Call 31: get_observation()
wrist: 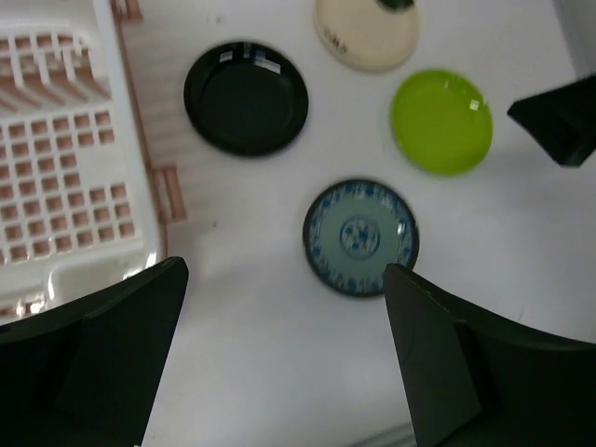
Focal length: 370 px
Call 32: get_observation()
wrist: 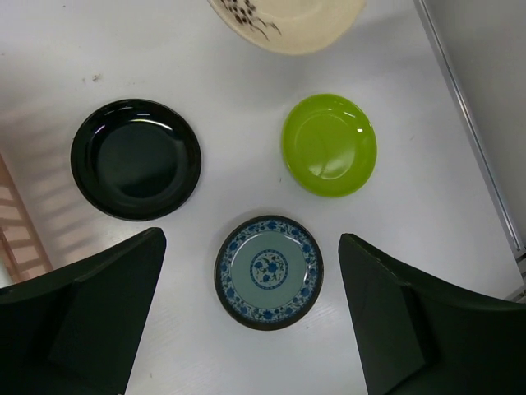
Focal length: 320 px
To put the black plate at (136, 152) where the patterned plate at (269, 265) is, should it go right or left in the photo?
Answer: right
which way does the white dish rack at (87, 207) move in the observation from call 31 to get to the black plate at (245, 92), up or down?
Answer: up
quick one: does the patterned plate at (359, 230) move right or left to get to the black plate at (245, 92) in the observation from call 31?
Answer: left
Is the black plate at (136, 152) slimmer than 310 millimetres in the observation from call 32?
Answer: Yes.
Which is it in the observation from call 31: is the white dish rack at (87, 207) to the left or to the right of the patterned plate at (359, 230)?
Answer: left
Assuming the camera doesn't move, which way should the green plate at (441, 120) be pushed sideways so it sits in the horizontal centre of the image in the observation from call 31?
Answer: left
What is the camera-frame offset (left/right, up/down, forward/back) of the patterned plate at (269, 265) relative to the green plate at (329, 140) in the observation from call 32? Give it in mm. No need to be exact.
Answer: 90 to the left, 176 down, 36 back
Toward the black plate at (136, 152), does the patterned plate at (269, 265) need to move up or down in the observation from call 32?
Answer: up
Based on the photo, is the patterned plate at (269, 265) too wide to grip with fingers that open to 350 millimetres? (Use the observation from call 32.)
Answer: No.
